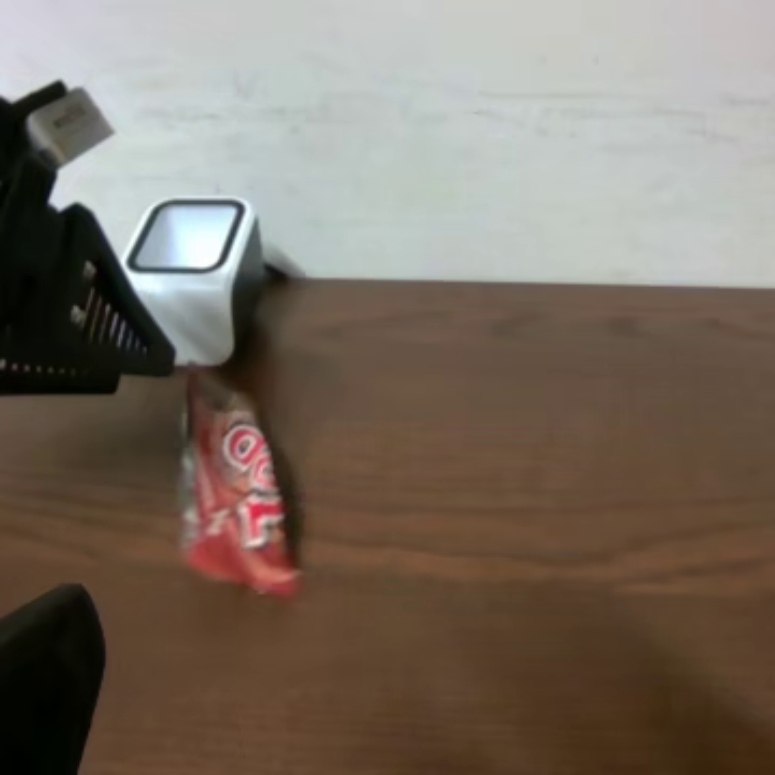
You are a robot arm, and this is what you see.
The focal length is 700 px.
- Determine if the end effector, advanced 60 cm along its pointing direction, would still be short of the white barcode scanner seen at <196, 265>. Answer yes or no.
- No.
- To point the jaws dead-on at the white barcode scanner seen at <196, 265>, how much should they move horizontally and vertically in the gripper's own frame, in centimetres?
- Left: 16.7 cm, then down: 5.3 cm.
